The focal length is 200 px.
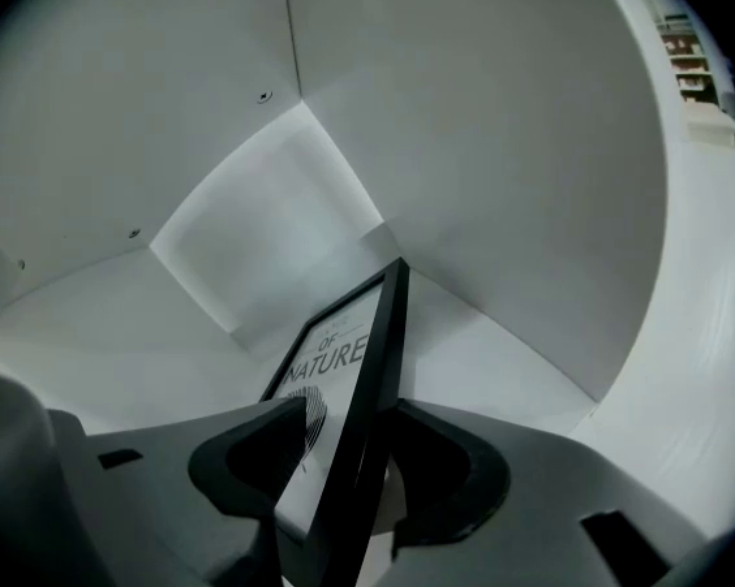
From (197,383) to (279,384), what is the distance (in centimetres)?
9.9

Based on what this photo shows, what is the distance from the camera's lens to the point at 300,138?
7.31 inches

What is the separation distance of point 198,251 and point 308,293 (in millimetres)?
156

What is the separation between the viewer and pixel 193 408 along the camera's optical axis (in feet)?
0.428

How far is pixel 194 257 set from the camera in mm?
200

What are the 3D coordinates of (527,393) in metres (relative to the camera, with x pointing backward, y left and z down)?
(-0.078, -0.081, 0.049)

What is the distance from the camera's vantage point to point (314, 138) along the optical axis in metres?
0.188

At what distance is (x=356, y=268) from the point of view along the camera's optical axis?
0.794ft

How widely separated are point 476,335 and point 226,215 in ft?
0.922

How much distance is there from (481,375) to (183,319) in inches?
11.64

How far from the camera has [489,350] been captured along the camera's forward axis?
107 mm

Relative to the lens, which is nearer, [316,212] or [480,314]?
[480,314]

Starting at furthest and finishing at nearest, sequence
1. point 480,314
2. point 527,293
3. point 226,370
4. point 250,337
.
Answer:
point 250,337 > point 226,370 > point 480,314 > point 527,293

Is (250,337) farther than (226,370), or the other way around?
(250,337)

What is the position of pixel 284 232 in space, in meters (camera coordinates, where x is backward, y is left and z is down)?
(-0.217, 0.097, -0.074)

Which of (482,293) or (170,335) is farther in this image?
(170,335)

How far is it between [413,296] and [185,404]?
247 mm

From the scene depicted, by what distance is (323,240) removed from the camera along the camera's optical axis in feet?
0.747

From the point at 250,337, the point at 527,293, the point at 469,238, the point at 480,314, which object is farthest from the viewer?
the point at 250,337

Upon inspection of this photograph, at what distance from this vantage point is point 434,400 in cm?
10.1

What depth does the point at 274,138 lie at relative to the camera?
0.180 meters

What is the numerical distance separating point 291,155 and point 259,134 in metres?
0.049

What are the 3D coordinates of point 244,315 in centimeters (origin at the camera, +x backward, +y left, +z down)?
(-24.0, 16.9, 3.0)
